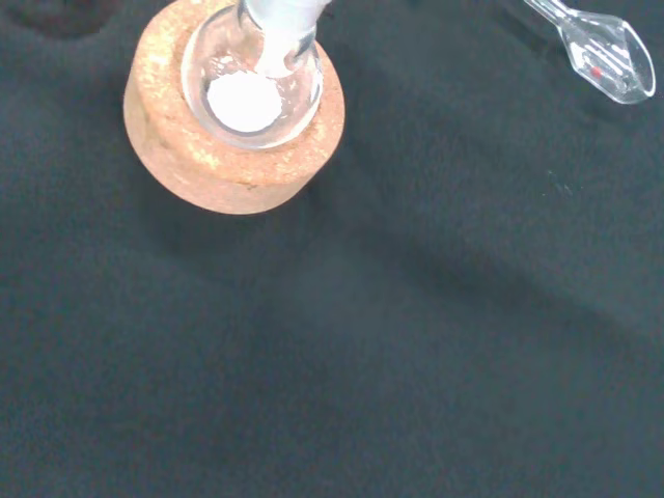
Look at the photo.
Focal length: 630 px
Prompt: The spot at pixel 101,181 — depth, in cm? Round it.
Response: I'd estimate 22 cm.

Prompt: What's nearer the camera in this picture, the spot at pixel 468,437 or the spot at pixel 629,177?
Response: Closer: the spot at pixel 468,437

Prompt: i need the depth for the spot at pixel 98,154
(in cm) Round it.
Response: The camera is 23 cm from the spot at pixel 98,154.

